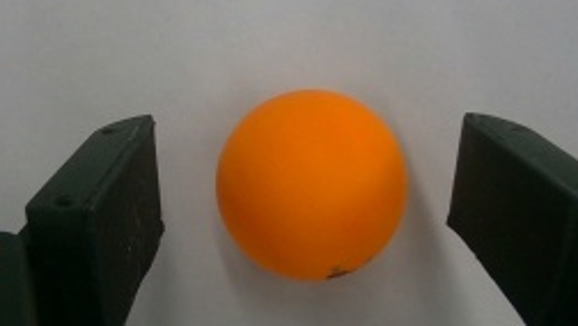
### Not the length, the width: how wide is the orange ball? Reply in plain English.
Around 1.5 inches across.

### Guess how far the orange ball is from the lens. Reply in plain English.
The depth is 3.7 inches.

